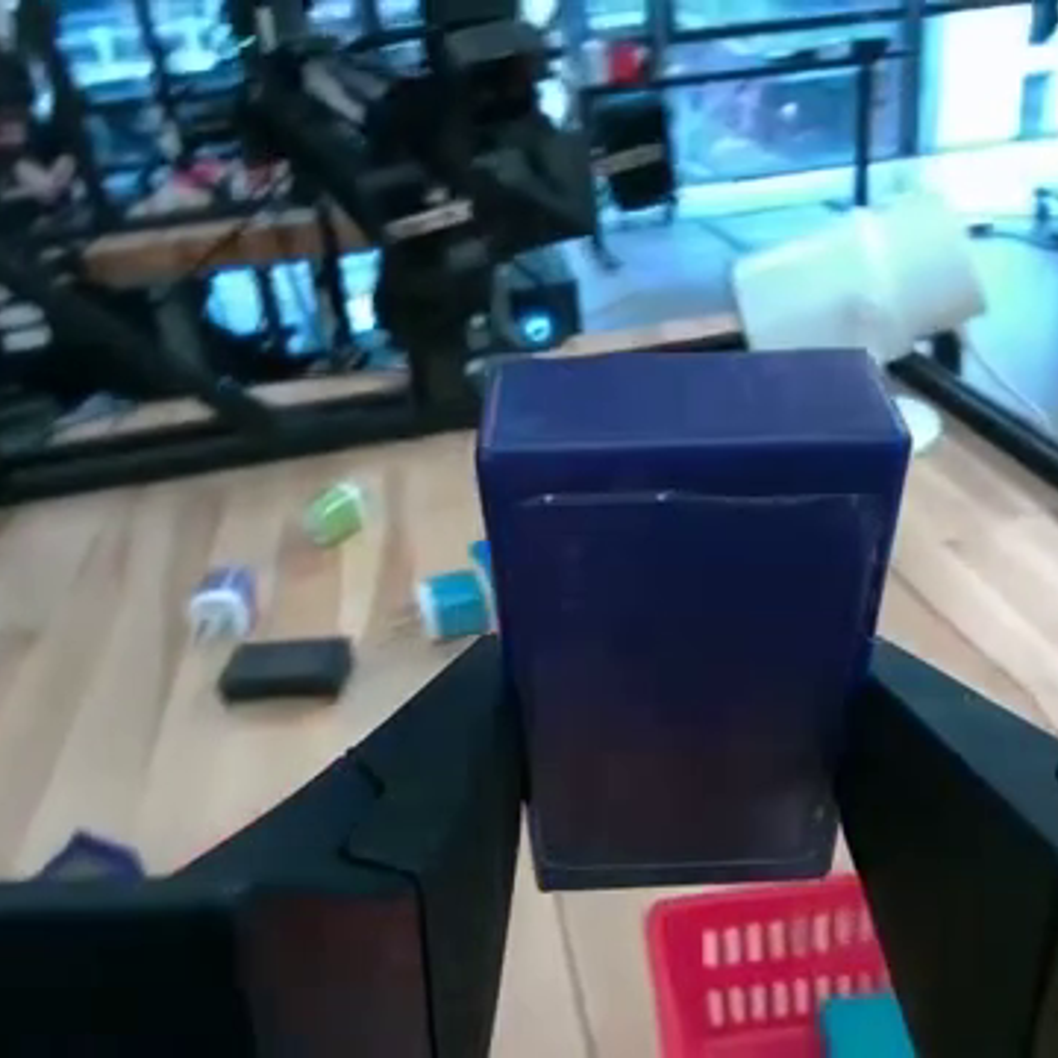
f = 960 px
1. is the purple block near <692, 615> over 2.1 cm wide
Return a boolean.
True
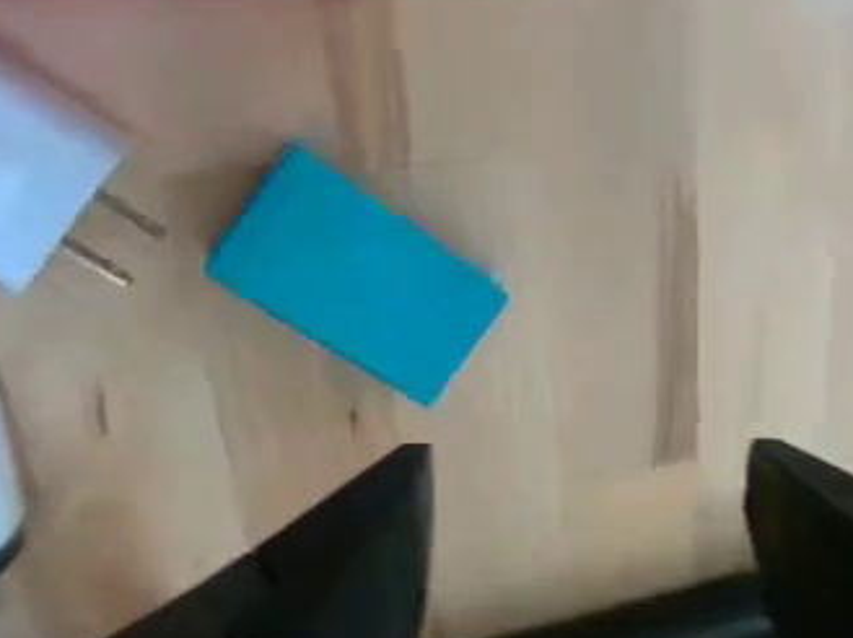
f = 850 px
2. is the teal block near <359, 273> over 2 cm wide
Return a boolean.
True
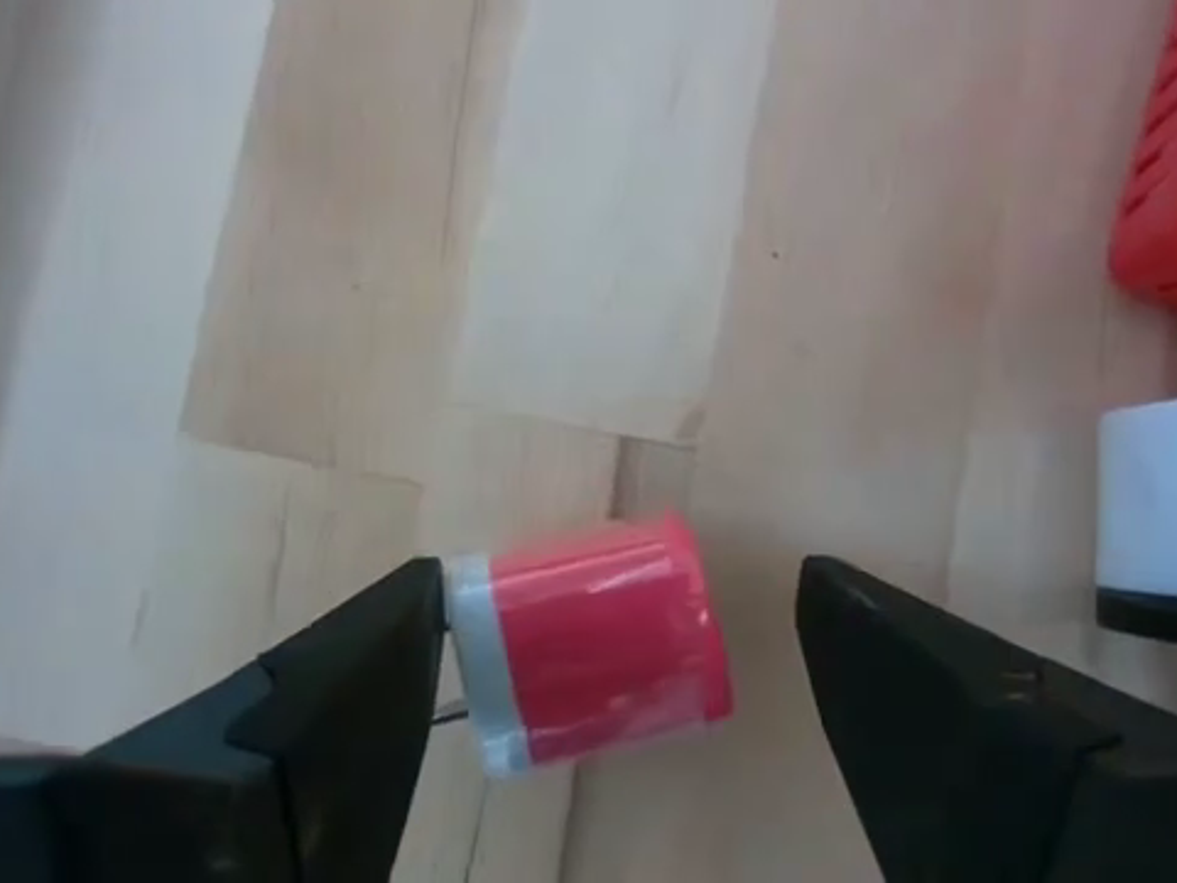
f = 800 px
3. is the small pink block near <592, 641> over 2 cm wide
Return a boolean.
True
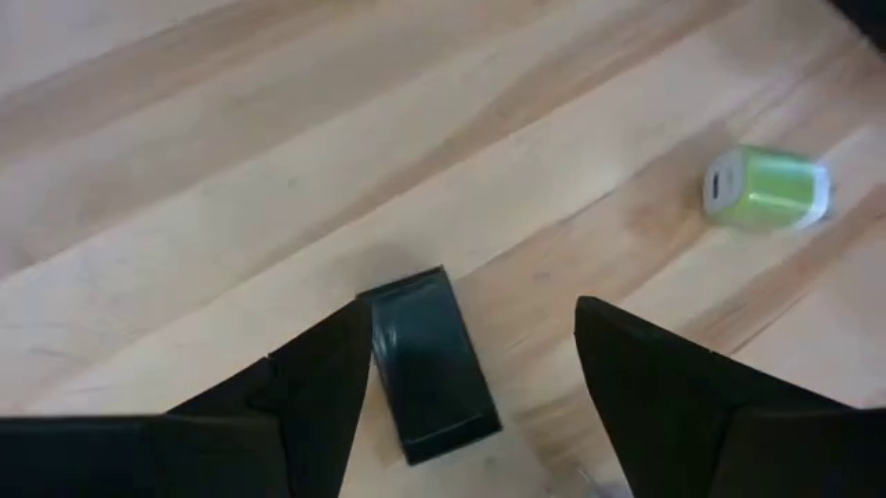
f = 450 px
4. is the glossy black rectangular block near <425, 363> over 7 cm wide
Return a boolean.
False
